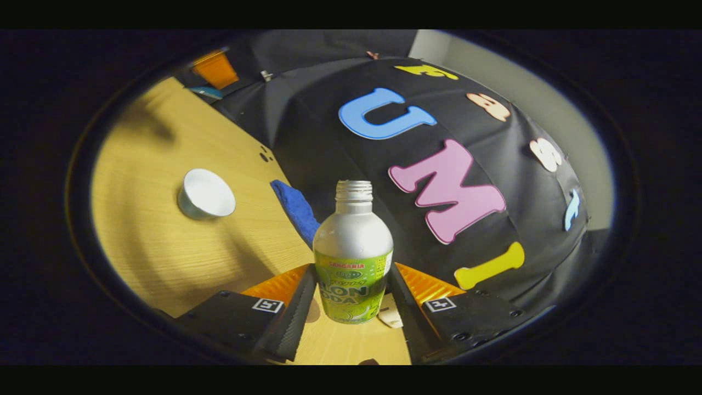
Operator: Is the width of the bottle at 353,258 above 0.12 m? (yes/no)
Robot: No.
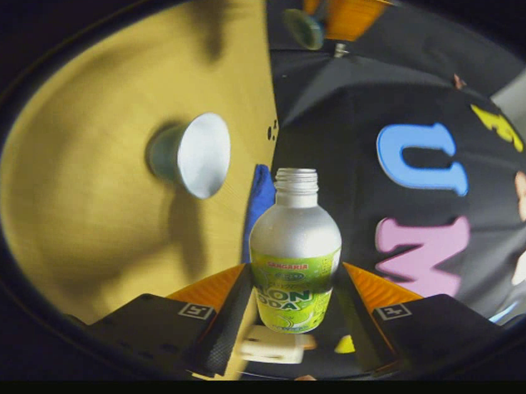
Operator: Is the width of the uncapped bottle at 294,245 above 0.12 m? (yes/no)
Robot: No.
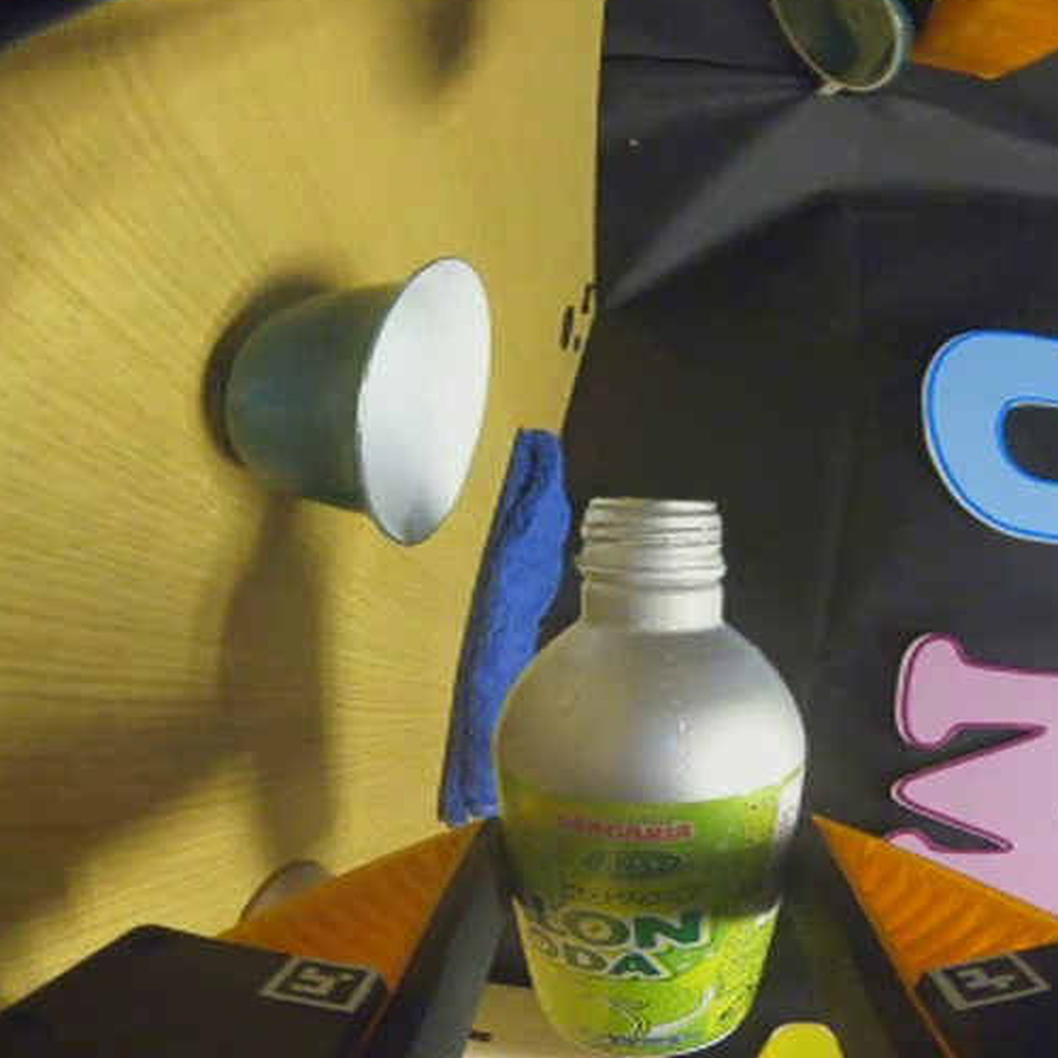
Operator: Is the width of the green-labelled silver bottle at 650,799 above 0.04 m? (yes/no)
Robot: Yes.
